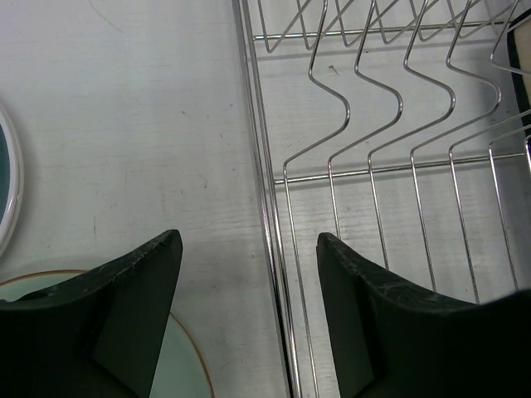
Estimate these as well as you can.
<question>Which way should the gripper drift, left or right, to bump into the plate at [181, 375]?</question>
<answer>left</answer>
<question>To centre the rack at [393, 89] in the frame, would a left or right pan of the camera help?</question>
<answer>right</answer>
